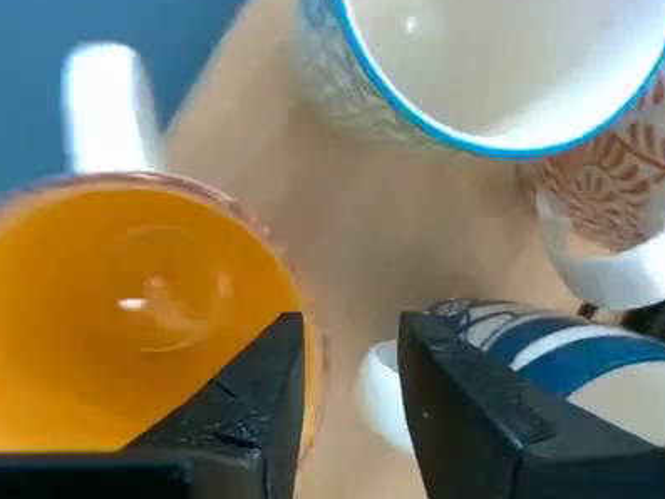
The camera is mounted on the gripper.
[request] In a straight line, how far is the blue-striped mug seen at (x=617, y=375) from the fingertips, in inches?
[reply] 2.5
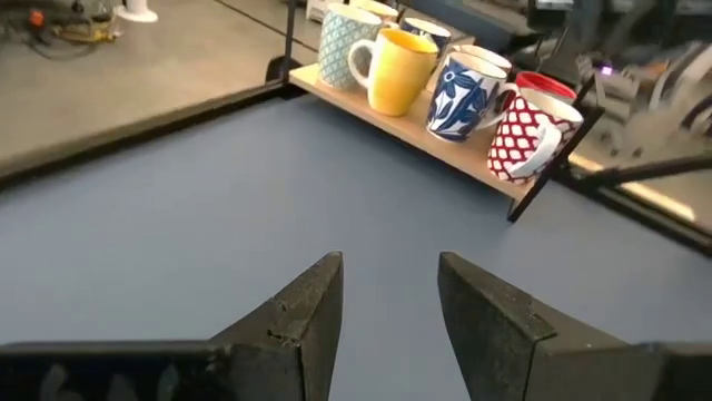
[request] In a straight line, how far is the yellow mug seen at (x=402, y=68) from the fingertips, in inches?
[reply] 16.7
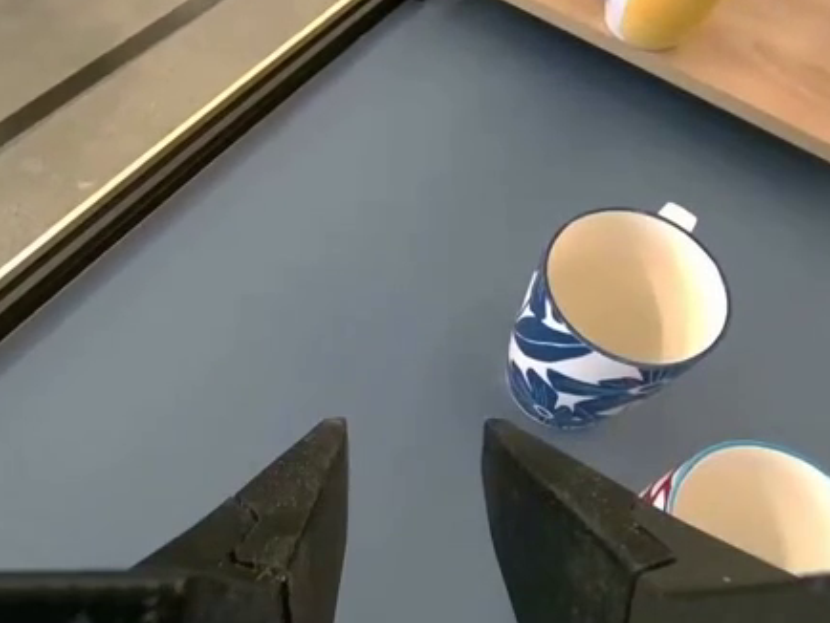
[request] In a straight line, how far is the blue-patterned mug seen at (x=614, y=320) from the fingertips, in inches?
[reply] 9.3
